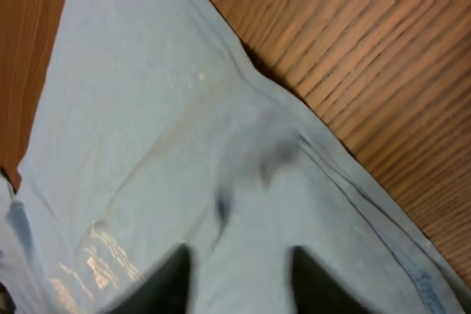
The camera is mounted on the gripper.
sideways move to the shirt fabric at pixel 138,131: Left 0.09 m.
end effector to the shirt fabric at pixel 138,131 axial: 0.15 m.
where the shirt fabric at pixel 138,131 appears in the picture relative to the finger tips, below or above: Above.
